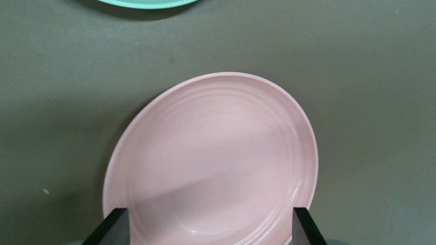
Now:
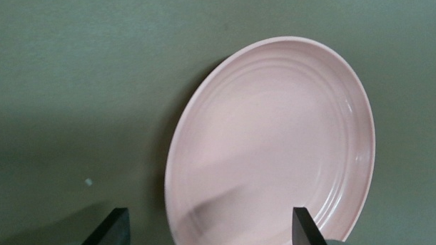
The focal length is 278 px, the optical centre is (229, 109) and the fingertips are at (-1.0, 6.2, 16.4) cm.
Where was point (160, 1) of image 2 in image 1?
[108, 42]
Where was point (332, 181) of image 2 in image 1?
[278, 194]
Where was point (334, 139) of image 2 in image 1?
[280, 157]
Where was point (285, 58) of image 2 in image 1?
[229, 88]
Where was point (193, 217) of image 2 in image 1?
[135, 217]
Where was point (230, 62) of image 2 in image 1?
[174, 91]
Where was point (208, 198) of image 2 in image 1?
[149, 202]
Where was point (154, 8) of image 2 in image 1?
[102, 48]
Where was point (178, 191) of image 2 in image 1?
[118, 196]
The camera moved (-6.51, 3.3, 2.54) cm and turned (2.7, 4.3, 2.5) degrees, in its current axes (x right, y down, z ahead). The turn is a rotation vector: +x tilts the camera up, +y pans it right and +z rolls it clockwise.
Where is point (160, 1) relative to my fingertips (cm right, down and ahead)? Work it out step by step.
Match in image 1: (108, 42)
Lens distortion: small
Without the rotation = (108, 42) rotated by (-2.7, -4.3, -2.5) degrees = (81, 59)
Shift in x = 81 − 160 = -79 px
Pixels from centre = 81 − 229 = -148 px
Depth = (focal length × move right − pixels from centre × move ahead) / shift = (278 × (-6.51) − (-148) × 2.54) / (-79) = (-1809.78 − (-375.92)) / (-79) = -1433.86 / (-79) = 18.2 cm
Right of the camera = (x − centre x) × depth / focal length = (160 − 229) × 18.2 / 278 = -4.5 cm
Down from the camera = (y − centre y) × depth / focal length = (1 − 109) × 18.2 / 278 = -7.1 cm
Offset = (right, down, depth) − fingertips = (-4.5, -7.1, 18.2) − (-1.0, 6.2, 16.4) = (-3.5, -13.3, 1.8) cm
Between the fingers? no
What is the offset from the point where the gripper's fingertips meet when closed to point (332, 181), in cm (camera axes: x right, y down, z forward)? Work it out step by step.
Match in image 1: (278, 194)
Lens distortion: small
Without the rotation = (278, 194) rotated by (-2.7, -4.3, -2.5) degrees = (261, 206)
Shift in x = 261 − 332 = -71 px
Pixels from centre = 261 − 229 = 32 px
Depth = (focal length × move right − pixels from centre × move ahead) / shift = (278 × (-6.51) − 32 × 2.54) / (-71) = (-1809.78 − 81.28) / (-71) = -1891.06 / (-71) = 26.6 cm
Right of the camera ≈ 10.0 cm
Down from the camera ≈ 7.0 cm
Offset = (right, down, depth) − fingertips = (10.0, 7.0, 26.6) − (-1.0, 6.2, 16.4) = (11.0, 0.8, 10.2) cm
Between the fingers? no
